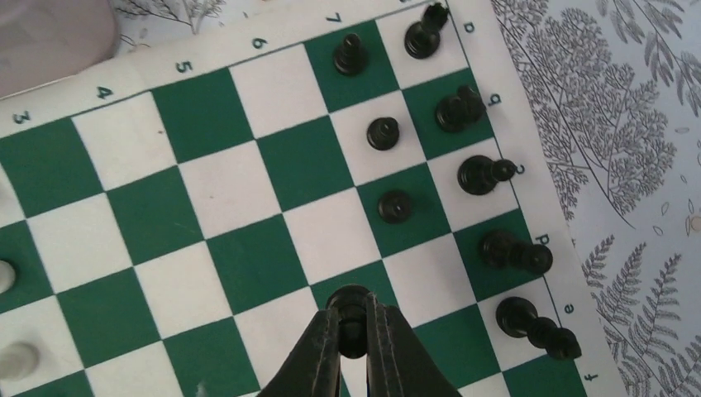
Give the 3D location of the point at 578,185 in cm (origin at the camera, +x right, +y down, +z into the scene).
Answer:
(11.6, -0.8, 18.0)

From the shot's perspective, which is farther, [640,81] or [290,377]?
[640,81]

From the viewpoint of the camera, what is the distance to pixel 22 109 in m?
0.160

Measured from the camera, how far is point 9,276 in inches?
6.23

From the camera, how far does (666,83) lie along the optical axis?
183 millimetres

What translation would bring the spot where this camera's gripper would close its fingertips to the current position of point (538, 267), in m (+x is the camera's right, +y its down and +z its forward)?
(0.071, -0.008, 0.042)

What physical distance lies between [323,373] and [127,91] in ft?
0.535

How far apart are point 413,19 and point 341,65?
45 millimetres

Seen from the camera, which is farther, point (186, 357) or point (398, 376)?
point (186, 357)

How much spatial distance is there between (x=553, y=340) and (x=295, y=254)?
0.375 feet

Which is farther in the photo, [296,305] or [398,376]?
[296,305]

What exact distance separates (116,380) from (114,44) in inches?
6.17

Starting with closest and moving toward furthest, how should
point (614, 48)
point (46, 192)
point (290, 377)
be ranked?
point (290, 377) → point (46, 192) → point (614, 48)

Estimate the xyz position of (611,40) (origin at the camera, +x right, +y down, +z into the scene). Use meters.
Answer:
(0.134, -0.083, 0.181)

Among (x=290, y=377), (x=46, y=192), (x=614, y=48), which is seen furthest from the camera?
(x=614, y=48)

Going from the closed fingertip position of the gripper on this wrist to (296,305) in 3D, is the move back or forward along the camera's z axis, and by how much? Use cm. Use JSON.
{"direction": "forward", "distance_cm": 7.3}

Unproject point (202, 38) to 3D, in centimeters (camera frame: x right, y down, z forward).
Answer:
(-7.1, -7.7, 16.7)

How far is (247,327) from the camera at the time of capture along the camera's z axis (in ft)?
0.547

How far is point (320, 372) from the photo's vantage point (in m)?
0.062

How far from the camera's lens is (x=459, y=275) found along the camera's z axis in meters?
0.174

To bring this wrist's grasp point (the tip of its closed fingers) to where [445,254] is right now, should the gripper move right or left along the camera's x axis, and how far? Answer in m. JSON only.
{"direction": "right", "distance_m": 0.044}

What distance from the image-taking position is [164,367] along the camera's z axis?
16.4 centimetres

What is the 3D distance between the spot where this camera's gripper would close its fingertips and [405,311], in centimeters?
8.3

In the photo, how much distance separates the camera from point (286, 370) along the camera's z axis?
62mm

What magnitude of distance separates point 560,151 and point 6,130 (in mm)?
264

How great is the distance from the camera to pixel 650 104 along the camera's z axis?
183 mm

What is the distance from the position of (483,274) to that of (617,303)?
0.074m
